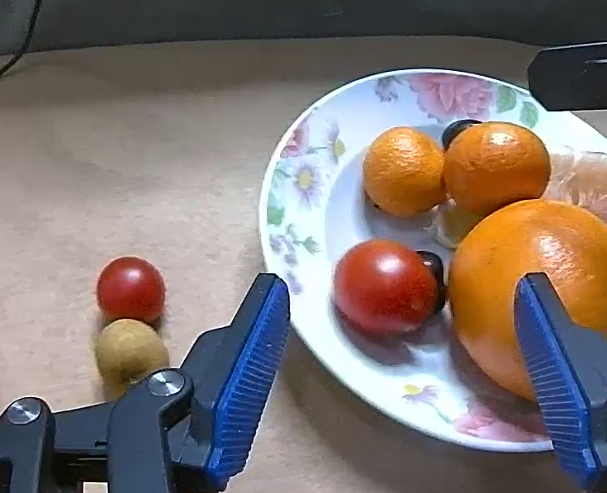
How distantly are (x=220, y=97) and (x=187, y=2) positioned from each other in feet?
0.203

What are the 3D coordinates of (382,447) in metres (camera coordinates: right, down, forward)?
(0.024, 0.068, 0.161)

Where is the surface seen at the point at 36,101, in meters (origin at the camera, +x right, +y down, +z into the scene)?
(-0.143, -0.067, 0.233)

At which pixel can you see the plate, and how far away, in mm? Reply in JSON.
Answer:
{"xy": [297, 183], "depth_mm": 190}

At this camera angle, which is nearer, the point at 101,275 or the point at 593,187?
the point at 101,275

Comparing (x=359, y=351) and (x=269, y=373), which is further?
(x=359, y=351)

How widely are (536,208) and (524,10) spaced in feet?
0.705

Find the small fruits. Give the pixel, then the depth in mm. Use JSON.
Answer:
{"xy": [130, 288], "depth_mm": 167}

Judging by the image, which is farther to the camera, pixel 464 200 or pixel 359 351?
pixel 464 200

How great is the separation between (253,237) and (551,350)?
0.136 m

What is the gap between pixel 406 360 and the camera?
0.164 meters

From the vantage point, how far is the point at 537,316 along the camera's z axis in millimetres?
99

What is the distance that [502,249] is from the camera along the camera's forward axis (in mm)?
145

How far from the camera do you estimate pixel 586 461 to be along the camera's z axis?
0.216ft

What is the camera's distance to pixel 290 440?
16.1 cm

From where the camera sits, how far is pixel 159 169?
21.8cm

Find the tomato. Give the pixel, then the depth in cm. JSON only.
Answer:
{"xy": [386, 284], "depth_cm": 15.4}

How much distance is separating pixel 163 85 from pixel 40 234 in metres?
0.103

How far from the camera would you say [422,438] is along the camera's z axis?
0.163 metres

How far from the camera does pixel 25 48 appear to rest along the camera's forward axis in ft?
0.761
